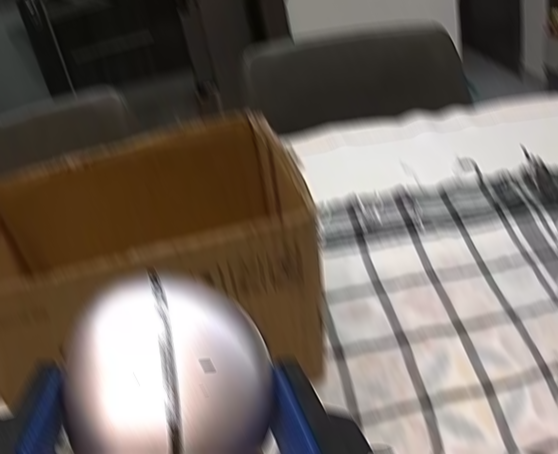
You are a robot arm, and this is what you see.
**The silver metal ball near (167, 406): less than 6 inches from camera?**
yes

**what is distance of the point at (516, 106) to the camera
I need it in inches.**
26.1 inches

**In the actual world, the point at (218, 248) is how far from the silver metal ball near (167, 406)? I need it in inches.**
5.8 inches

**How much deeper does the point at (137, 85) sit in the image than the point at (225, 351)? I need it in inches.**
122.7 inches

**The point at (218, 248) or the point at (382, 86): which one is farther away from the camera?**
the point at (382, 86)

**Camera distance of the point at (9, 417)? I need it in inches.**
3.2 inches

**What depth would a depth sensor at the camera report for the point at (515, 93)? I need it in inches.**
98.4 inches

